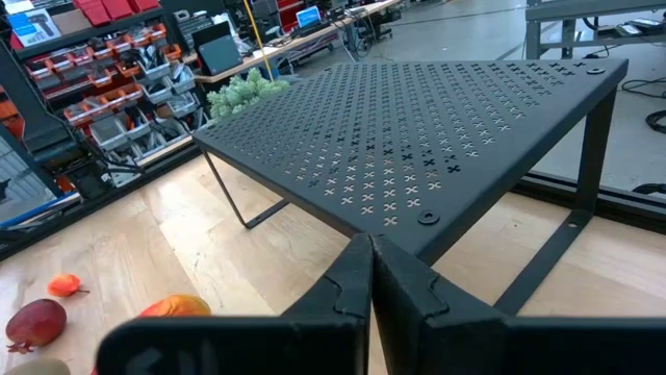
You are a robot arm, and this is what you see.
[request] distance camera the red fruit at [35, 326]
[reply] roughly 34.7 centimeters
[request] Horizontal and vertical move so the jaws point at the red fruit at [35, 326]?
[reply] left by 32.4 centimeters; down by 20.0 centimeters
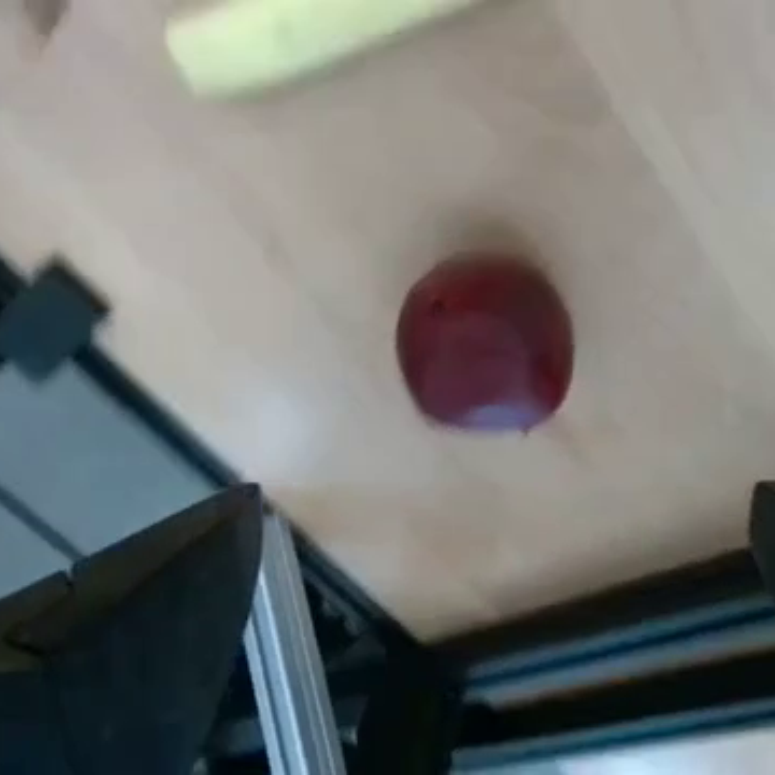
[request] distance camera the dark red round fruit
[reply] roughly 16.3 centimeters
